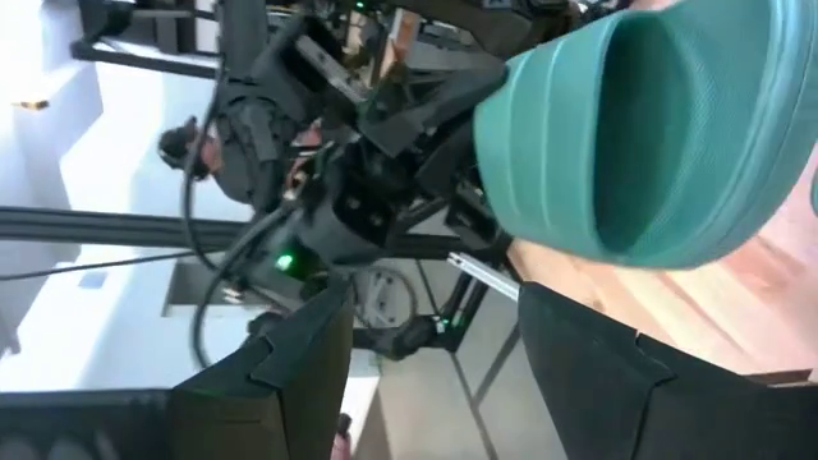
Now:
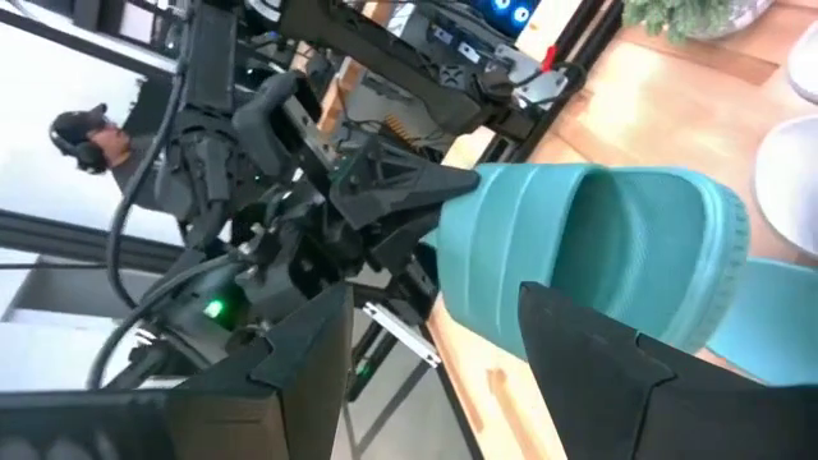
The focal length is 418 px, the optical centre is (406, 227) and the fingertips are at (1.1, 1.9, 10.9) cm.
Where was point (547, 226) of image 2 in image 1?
[582, 99]
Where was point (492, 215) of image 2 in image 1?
[525, 104]
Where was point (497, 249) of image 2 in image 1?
[535, 141]
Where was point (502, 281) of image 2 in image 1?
[545, 174]
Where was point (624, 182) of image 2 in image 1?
[675, 21]
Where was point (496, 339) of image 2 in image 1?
[553, 240]
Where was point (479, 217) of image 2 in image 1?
[513, 111]
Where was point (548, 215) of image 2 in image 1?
[582, 86]
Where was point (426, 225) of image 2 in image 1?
[463, 136]
